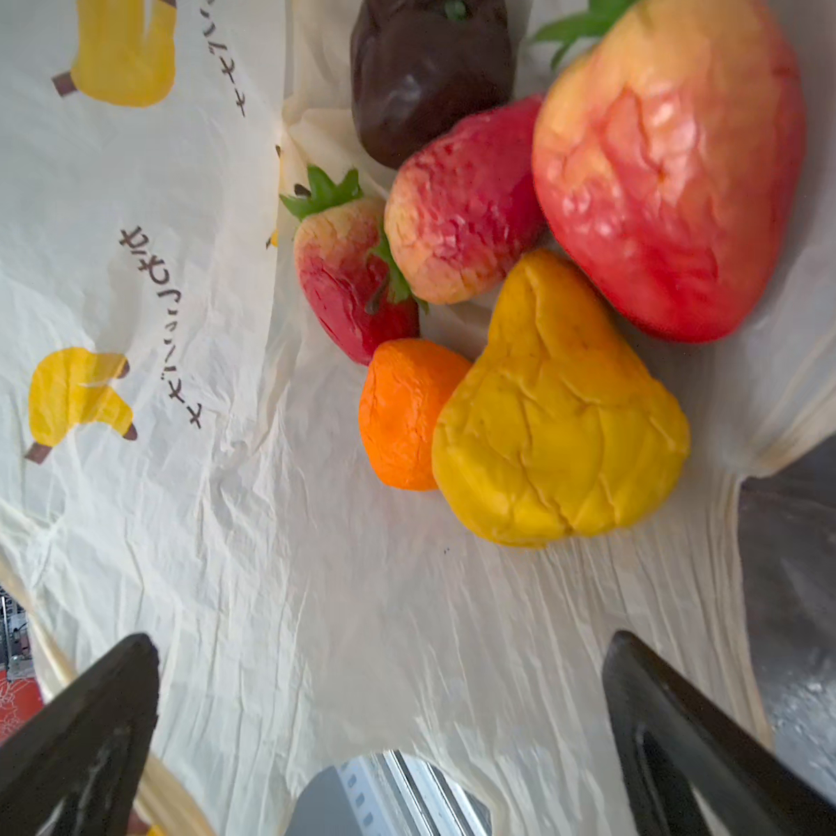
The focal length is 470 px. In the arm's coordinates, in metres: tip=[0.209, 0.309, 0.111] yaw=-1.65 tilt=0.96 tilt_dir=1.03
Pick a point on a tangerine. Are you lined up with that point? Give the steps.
Tangerine: pixel (416, 373)
Where the gripper would land if lowered straight down: (624, 552)
Offset right in the picture ≈ -0.063 m
Offset up in the picture ≈ 0.055 m
Picture right, in the arm's axes = (cos(yaw), sin(yaw)) = (cos(-1.65), sin(-1.65)) = (-0.079, -0.997)
Picture up, in the arm's axes = (-sin(yaw), cos(yaw)) = (0.997, -0.079)
Move = offset right × picture right + offset up × picture up = -0.063 × (-0.079, -0.997) + 0.055 × (0.997, -0.079) = (0.060, 0.058) m
New position = tip + move = (0.209, 0.309) + (0.060, 0.058) = (0.269, 0.367) m
Length of the move = √(0.060² + 0.058²) = 0.083 m
Lined up (within 0.02 m)? 0.083 ≥ 0.02, so no
